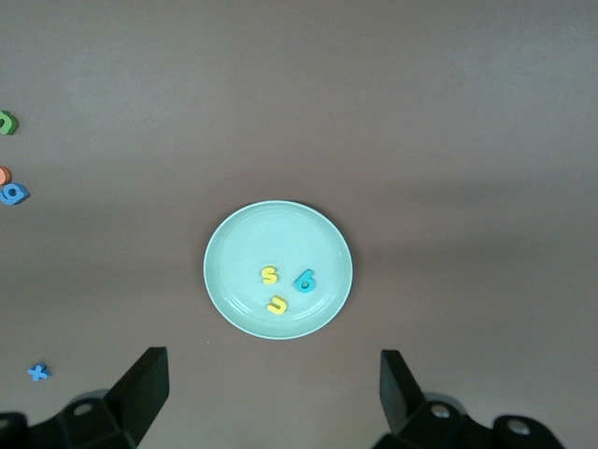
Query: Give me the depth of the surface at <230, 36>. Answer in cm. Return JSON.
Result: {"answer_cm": 42.7}
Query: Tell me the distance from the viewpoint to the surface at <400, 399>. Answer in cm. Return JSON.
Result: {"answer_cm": 11.8}
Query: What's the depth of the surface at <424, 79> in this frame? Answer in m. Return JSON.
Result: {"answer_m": 0.436}
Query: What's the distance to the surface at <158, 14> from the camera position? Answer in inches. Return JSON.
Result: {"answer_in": 16.6}
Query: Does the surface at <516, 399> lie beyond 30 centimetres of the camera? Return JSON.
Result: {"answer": true}
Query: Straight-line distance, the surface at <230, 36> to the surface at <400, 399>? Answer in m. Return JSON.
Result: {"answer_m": 0.435}
